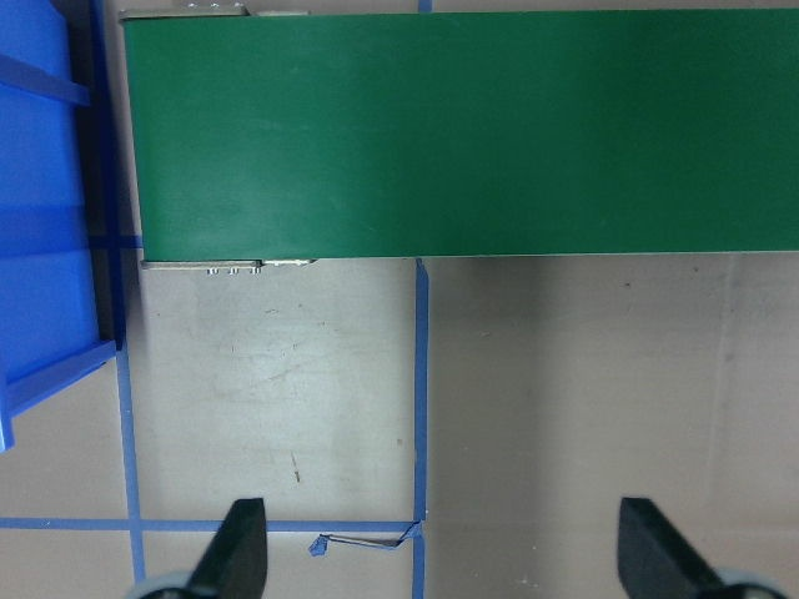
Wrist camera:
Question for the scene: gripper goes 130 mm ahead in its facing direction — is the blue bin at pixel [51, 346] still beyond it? Yes
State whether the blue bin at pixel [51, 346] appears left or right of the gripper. Left
